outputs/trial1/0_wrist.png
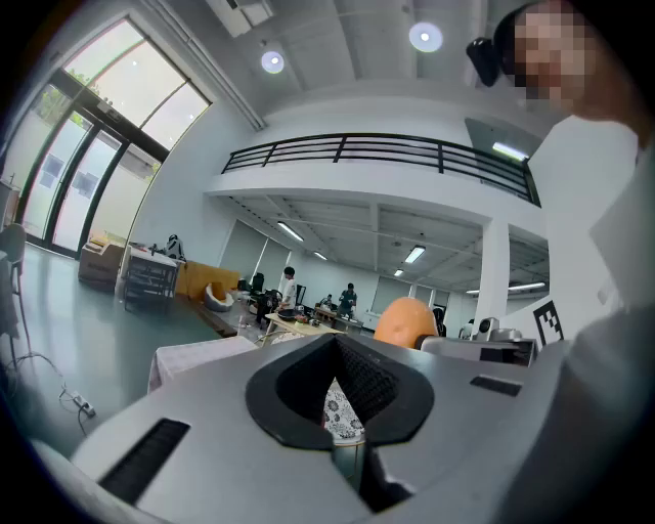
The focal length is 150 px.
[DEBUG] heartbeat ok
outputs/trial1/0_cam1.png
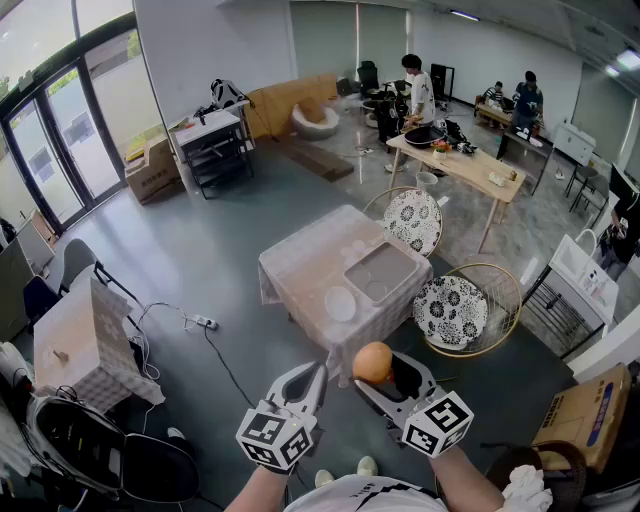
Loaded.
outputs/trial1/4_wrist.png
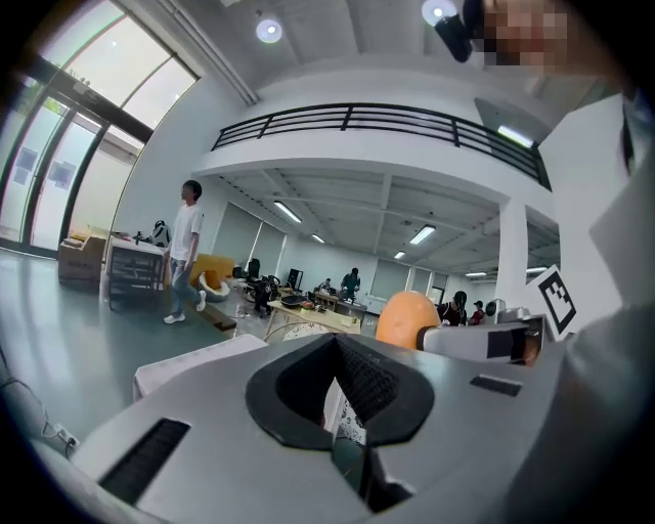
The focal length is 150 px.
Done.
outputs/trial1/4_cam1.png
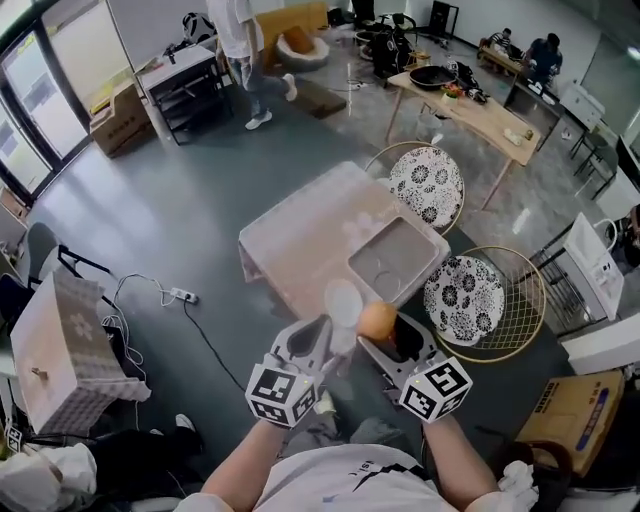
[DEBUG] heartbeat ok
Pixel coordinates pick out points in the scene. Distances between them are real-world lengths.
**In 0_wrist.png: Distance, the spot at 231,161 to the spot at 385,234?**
3.96 metres

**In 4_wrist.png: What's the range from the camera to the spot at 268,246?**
5.32 metres

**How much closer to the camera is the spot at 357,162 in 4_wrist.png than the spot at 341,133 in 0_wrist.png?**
0.70 metres

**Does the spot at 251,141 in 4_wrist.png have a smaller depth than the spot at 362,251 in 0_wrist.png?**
yes

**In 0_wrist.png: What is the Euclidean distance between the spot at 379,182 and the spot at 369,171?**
0.21 metres

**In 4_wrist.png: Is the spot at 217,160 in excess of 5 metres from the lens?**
no

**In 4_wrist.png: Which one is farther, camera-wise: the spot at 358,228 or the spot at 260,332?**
the spot at 358,228

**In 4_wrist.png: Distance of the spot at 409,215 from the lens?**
2.30 metres

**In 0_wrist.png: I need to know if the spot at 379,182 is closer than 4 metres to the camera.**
yes

